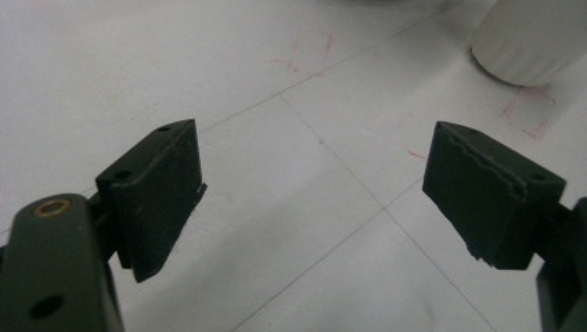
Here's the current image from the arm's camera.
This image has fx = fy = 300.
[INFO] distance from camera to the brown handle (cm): Can't see any brown handle
